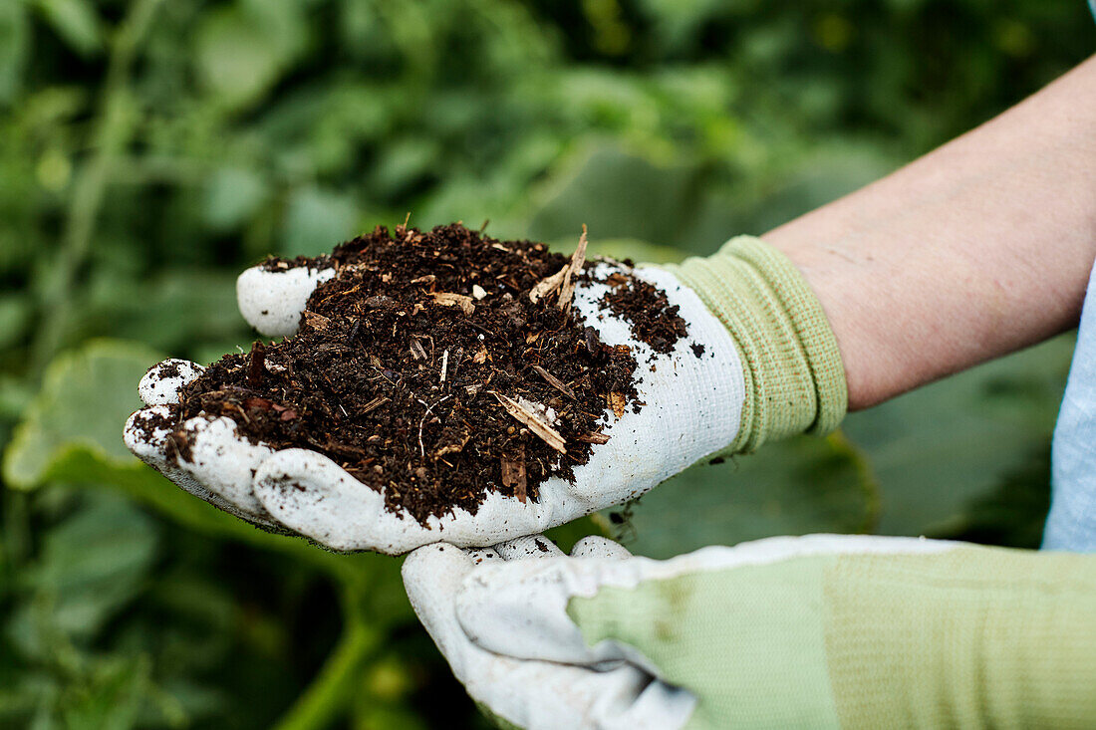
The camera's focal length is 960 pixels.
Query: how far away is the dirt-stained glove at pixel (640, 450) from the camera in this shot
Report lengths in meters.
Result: 0.274 meters.
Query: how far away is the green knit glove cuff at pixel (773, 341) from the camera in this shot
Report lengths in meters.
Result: 0.297 meters.
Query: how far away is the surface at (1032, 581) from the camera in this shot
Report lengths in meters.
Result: 0.210 meters.
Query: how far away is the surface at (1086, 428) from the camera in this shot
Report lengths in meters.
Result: 0.263 meters.
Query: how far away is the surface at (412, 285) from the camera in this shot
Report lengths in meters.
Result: 0.277 meters.
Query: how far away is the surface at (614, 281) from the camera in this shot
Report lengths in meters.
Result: 0.296 meters.
